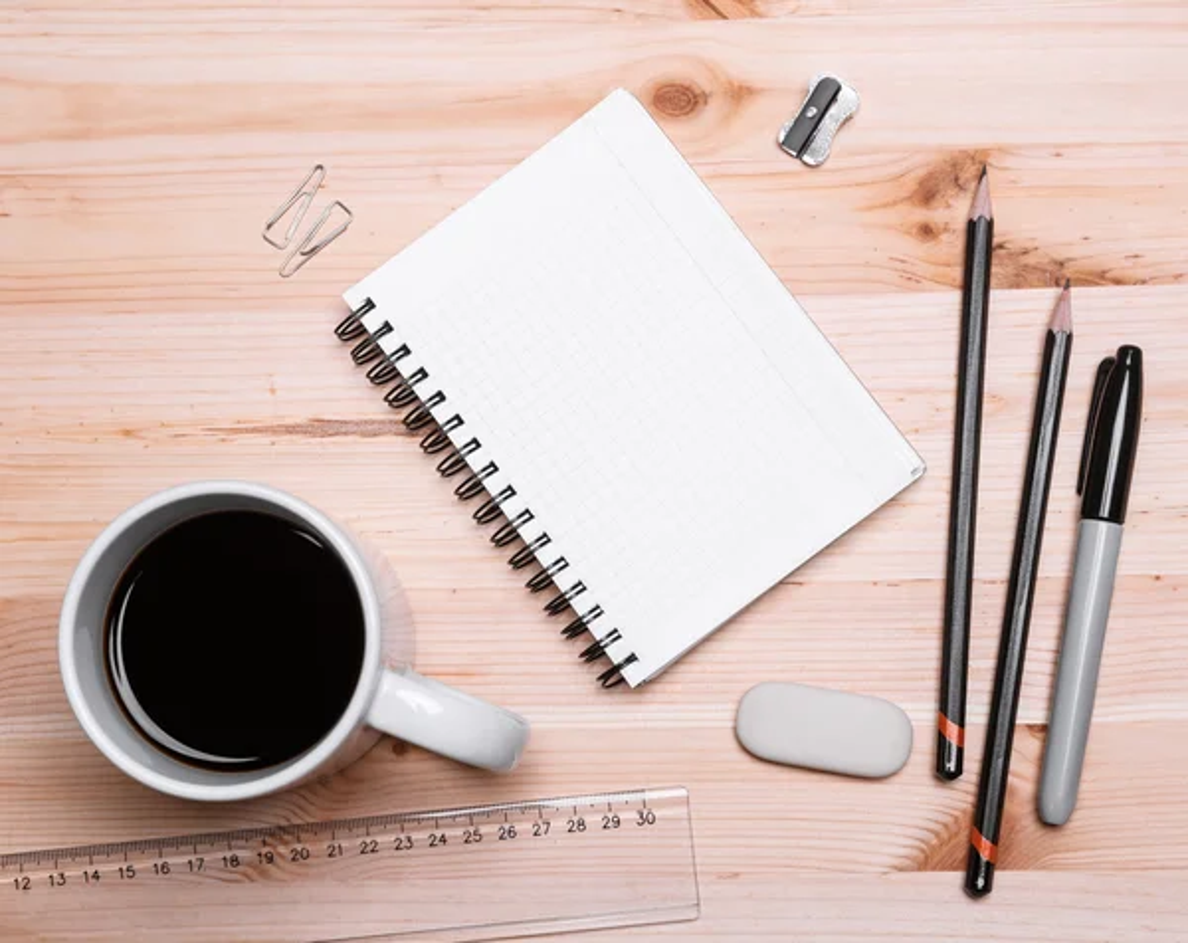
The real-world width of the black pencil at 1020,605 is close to 0.3 inches.
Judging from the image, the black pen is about 5.4 inches long.
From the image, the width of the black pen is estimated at 0.4 inches.
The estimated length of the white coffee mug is 4.8 inches.
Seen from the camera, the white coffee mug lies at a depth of 18.0 inches.
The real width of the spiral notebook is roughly 4.4 inches.
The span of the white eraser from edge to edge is 0.9 inches.
